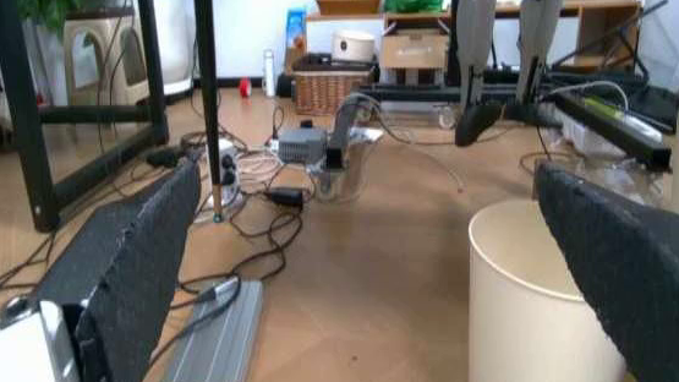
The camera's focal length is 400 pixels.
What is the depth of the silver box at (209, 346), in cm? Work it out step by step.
True span ≈ 13.7 cm
Endpoints: (182, 340), (250, 356)
Apparent span = √((250 − 182)² + (356 − 340)²) = 70 px
Depth = focal length × true span ÷ apparent span = 400 × 13.7 ÷ 70 = 78.3 cm
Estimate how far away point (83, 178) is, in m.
1.388
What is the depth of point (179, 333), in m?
0.762
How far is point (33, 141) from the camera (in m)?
1.162
